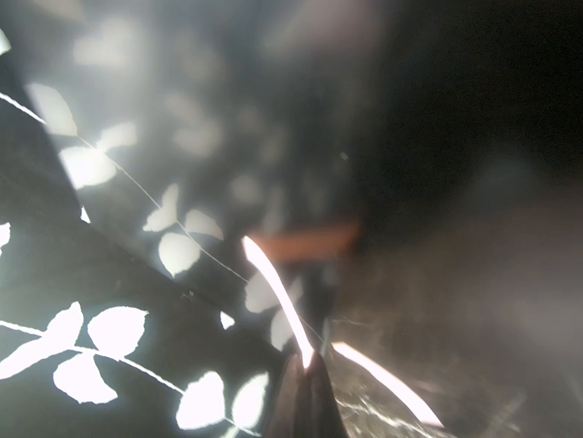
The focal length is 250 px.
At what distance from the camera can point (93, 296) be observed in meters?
0.409

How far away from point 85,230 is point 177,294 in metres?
0.177

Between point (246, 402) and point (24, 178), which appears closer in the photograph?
point (24, 178)

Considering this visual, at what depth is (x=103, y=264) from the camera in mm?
419

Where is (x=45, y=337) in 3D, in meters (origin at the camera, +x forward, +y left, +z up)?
(0.381, 0.371, -0.166)

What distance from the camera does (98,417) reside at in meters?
0.407

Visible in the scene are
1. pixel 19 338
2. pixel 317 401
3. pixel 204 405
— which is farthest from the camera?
pixel 204 405

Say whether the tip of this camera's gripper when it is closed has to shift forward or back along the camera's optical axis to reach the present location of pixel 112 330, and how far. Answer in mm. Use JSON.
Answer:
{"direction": "forward", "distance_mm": 324}

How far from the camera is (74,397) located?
393mm

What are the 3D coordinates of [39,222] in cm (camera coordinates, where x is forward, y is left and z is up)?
(38.7, 38.2, -0.5)

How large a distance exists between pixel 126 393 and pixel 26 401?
0.404 feet

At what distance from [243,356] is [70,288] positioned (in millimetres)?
326

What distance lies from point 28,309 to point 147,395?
224 mm

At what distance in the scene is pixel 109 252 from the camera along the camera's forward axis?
0.425 meters

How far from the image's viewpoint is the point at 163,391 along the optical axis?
452 mm

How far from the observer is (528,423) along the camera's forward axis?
28.7 cm

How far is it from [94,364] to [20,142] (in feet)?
1.109

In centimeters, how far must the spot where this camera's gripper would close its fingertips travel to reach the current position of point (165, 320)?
45.0

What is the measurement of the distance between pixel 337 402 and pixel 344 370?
0.192ft

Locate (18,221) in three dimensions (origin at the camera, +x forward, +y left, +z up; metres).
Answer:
(0.377, 0.402, -0.004)

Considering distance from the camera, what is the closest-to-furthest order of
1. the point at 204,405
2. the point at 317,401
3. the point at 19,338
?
the point at 317,401
the point at 19,338
the point at 204,405

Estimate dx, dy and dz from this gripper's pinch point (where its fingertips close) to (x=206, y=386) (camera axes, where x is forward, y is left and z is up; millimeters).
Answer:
(392, 173, -257)

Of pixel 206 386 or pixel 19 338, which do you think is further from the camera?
pixel 206 386

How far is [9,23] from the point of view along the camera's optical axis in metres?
0.383

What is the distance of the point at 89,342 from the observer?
0.404 meters

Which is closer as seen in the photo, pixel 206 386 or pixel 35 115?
pixel 35 115

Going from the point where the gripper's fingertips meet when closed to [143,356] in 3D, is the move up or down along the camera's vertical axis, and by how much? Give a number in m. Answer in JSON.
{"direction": "down", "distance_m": 0.173}
